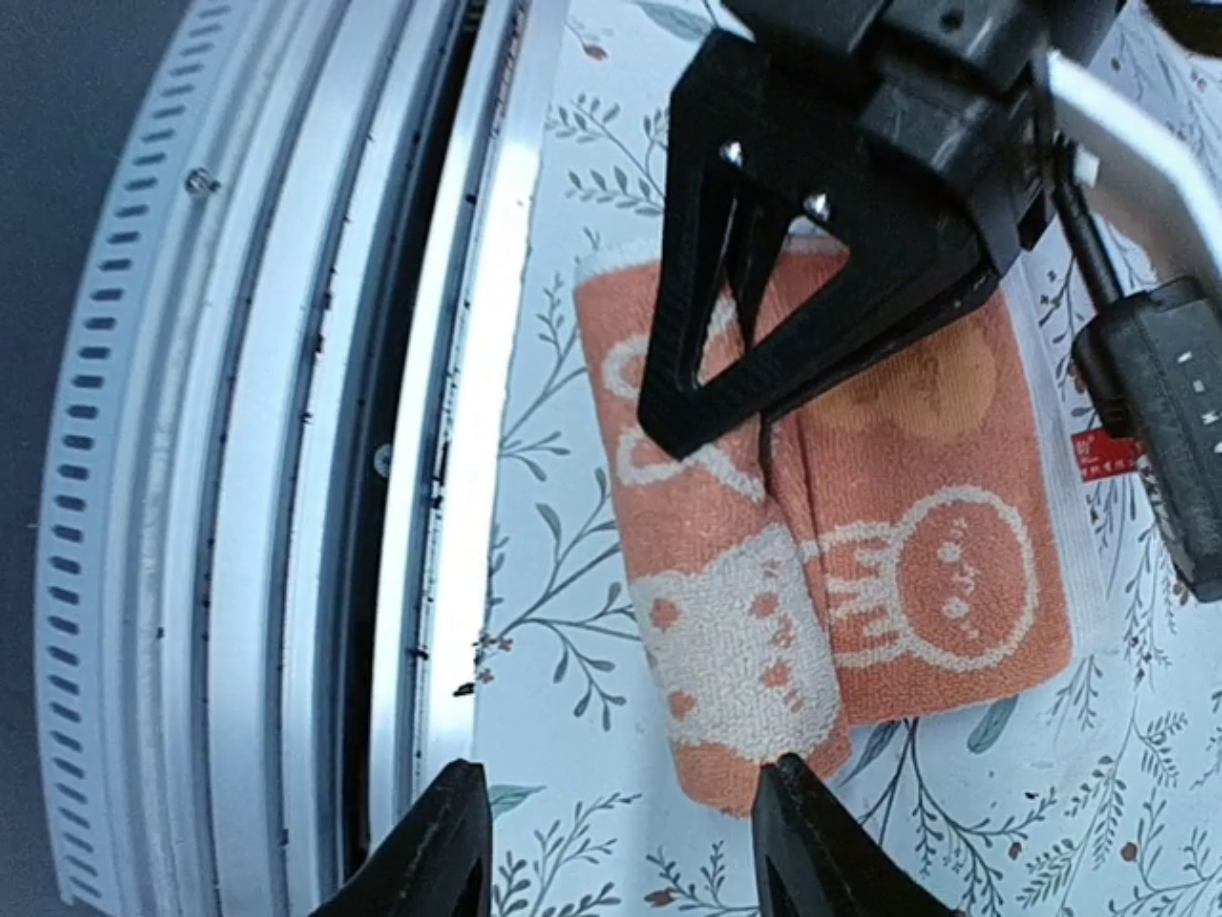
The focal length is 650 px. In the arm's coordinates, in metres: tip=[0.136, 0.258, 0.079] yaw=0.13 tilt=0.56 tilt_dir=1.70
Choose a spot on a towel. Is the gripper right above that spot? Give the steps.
Towel: at (881, 568)
Where the gripper would land: (621, 681)
Offset right in the image ≈ 0.067 m
Offset up in the image ≈ 0.029 m
Image right, in the arm's axes = (cos(yaw), sin(yaw)) = (cos(0.13), sin(0.13)) = (0.992, 0.130)
Image up, in the arm's axes = (-sin(yaw), cos(yaw)) = (-0.130, 0.992)
Move = offset right × image right + offset up × image up = 0.067 × (0.992, 0.130) + 0.029 × (-0.130, 0.992) = (0.063, 0.037) m
Target = tip + move = (0.136, 0.258) + (0.063, 0.037) = (0.199, 0.295) m
Distance to move = √(0.063² + 0.037²) = 0.073 m
Lined up (within 0.02 m)? 0.073 ≥ 0.02, so no
